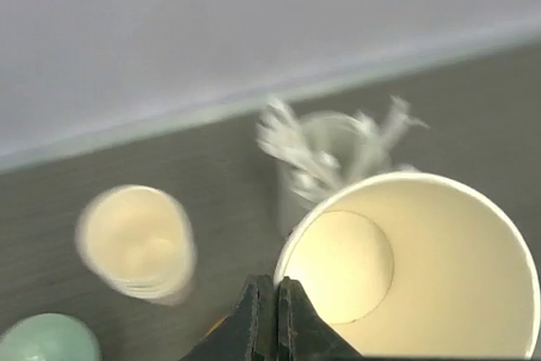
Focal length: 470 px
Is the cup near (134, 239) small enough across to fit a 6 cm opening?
No.
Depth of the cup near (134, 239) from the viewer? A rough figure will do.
Around 41 cm.
